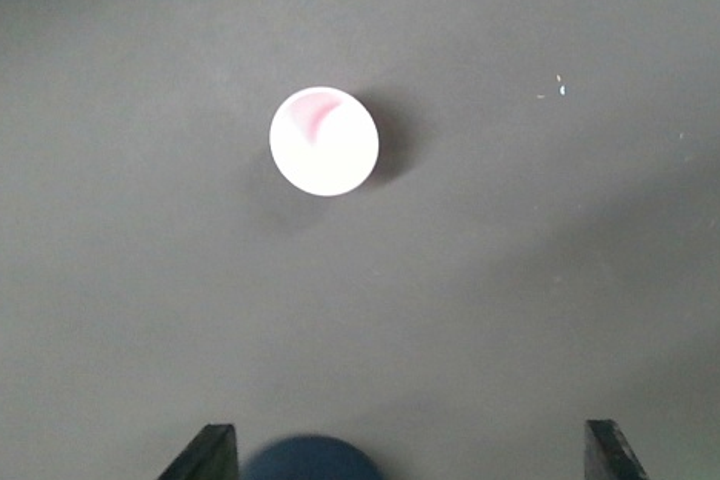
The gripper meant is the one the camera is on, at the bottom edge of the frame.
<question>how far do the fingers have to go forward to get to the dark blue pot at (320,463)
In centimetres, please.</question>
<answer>Approximately 35.4 cm.</answer>
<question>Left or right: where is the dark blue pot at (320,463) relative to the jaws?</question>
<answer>Confirmed: left.</answer>
